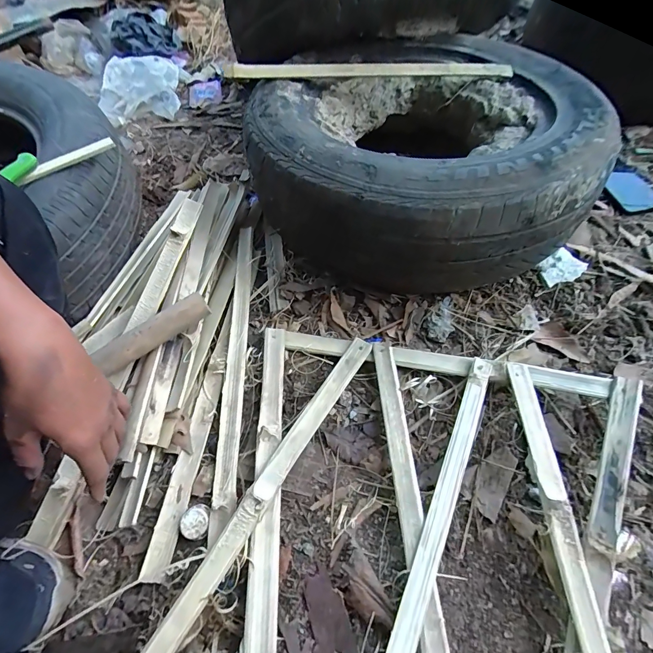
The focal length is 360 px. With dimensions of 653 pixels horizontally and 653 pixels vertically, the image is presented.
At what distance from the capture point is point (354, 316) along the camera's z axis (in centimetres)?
58.2

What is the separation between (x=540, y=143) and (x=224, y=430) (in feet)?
1.933

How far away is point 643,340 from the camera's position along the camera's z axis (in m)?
0.548

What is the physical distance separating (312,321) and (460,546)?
0.357m

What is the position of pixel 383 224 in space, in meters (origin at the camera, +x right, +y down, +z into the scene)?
(0.069, -0.124, 0.439)

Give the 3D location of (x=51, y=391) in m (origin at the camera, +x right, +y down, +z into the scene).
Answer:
(-0.217, 0.052, 0.281)

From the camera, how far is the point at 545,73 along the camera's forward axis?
0.684 m

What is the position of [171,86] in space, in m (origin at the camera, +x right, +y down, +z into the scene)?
(-0.437, -0.673, 1.009)

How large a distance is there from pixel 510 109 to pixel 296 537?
2.413 feet

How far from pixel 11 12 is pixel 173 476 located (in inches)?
57.11

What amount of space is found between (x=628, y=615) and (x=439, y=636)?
207mm

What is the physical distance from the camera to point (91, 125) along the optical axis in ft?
1.963

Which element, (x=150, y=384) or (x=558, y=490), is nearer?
(x=558, y=490)

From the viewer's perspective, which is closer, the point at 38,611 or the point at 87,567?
the point at 38,611

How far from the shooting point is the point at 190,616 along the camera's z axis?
0.356 m

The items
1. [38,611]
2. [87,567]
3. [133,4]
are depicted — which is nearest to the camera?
[38,611]

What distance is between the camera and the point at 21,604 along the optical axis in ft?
1.187

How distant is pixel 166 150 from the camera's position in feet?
2.798

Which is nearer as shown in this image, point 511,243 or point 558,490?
point 558,490

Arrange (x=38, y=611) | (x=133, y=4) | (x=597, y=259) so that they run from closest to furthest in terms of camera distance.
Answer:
(x=38, y=611) < (x=597, y=259) < (x=133, y=4)

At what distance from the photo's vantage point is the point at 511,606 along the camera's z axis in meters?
0.390

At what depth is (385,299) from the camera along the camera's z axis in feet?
1.893

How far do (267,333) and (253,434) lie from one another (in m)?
0.151
